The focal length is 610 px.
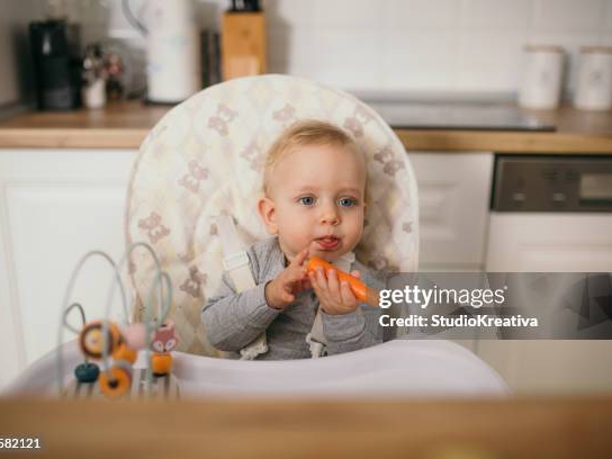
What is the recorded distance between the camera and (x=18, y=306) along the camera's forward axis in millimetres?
1458

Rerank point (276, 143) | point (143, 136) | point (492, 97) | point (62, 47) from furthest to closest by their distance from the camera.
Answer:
1. point (492, 97)
2. point (62, 47)
3. point (143, 136)
4. point (276, 143)

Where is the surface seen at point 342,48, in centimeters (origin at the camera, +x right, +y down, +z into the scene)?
(11, -54, 180)

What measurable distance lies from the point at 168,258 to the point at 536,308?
0.59 m

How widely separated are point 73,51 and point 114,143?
519 millimetres

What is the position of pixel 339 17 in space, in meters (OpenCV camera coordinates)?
(0.10, -0.62, 1.77)

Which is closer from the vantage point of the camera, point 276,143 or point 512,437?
point 512,437

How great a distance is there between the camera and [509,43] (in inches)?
70.8

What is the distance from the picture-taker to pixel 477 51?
5.92 feet

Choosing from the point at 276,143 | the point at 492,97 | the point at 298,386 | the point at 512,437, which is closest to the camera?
the point at 512,437

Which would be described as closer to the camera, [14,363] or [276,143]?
[276,143]

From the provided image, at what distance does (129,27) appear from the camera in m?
1.78

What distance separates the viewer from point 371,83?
6.01 ft

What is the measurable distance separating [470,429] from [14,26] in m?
1.69

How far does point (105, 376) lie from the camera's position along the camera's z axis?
0.59 meters

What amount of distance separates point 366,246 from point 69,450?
86 cm

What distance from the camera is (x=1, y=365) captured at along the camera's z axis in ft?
4.93

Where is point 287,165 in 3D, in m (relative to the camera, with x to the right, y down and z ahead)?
(-0.03, -0.10, 0.97)

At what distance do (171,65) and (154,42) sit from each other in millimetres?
80

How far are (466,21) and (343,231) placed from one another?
1099 mm

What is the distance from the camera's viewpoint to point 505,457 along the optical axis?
0.73 ft

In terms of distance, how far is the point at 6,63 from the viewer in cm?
153

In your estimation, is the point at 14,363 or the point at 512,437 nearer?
the point at 512,437
